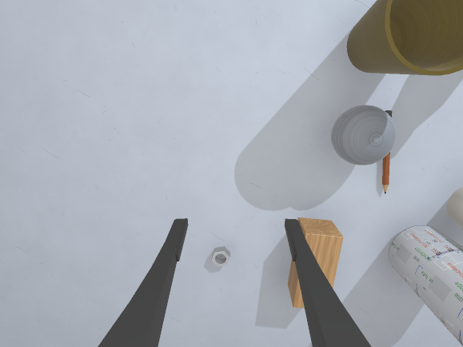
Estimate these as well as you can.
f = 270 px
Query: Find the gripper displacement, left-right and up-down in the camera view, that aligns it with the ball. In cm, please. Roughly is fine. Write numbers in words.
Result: Eleven centimetres to the right, zero centimetres up
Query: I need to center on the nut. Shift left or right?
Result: Left
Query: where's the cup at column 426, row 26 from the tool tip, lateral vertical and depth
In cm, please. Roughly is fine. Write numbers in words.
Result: Sixteen centimetres to the right, nine centimetres up, fifteen centimetres forward
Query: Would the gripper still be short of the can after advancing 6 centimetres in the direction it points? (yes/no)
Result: No
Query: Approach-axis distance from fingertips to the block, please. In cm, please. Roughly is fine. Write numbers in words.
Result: Ten centimetres
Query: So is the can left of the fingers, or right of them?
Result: Right
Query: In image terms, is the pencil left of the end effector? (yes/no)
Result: No
